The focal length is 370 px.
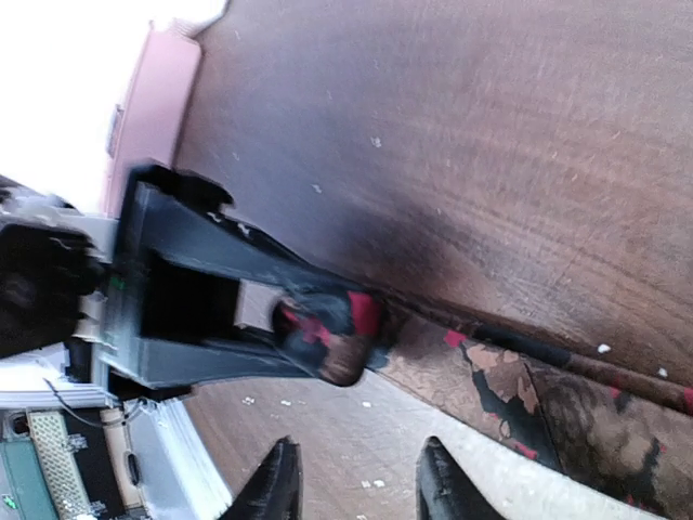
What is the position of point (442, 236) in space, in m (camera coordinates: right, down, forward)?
(0.036, -0.008, 0.142)

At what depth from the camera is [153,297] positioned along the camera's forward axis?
0.402ft

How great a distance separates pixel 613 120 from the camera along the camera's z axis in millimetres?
92

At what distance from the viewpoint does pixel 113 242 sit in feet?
0.415

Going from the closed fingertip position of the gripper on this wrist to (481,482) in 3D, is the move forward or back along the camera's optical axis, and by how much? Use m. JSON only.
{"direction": "forward", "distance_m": 0.027}

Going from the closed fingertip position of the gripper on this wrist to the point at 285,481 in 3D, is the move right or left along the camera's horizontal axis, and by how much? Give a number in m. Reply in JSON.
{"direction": "left", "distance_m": 0.017}

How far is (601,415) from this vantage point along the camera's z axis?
3.16 inches

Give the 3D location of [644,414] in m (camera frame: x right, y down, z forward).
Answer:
(0.079, 0.042, 0.070)

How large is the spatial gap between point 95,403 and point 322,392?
77.2 cm

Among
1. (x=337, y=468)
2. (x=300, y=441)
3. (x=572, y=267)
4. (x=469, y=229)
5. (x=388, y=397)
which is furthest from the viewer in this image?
(x=300, y=441)

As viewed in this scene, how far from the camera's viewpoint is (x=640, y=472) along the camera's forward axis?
0.217 ft

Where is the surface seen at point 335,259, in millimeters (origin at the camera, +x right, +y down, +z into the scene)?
(-9, 1, 188)

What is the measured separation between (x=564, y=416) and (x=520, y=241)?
0.197 ft

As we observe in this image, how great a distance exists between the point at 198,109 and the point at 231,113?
0.112 metres

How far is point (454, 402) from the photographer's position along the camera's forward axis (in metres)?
0.126

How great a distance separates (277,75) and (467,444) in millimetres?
261

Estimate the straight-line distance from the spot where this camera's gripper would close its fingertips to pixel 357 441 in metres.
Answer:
0.086

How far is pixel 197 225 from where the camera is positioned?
11.9cm

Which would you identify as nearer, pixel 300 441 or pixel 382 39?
pixel 382 39

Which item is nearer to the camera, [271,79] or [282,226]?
[282,226]

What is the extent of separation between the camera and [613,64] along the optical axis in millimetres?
90

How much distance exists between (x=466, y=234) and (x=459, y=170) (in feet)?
0.083

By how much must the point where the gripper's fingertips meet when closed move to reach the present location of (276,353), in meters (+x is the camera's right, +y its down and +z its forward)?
(-0.027, -0.023, 0.026)

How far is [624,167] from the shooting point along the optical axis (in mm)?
91

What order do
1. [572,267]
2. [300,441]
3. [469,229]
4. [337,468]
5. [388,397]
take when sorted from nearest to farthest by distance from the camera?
1. [572,267]
2. [469,229]
3. [388,397]
4. [337,468]
5. [300,441]

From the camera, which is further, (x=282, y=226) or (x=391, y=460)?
(x=282, y=226)

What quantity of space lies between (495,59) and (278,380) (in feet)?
0.700
